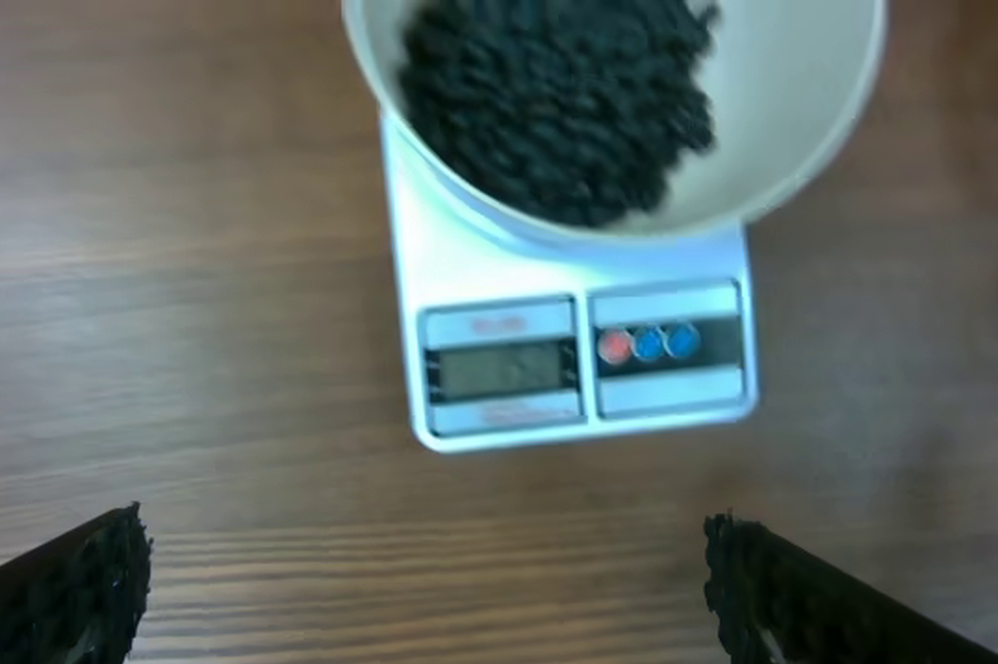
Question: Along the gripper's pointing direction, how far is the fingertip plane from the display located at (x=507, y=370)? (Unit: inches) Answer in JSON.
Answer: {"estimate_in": 6.1}

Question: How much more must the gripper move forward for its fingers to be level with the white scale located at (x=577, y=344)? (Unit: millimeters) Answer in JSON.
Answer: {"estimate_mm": 161}

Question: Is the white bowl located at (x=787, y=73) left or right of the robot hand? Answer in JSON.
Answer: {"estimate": "right"}

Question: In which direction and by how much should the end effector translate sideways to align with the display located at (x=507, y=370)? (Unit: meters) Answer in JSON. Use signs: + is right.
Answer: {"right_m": 0.029}

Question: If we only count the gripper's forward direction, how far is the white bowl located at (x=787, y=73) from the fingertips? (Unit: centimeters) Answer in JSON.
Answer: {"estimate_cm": 16.6}

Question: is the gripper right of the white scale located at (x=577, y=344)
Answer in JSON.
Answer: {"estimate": false}

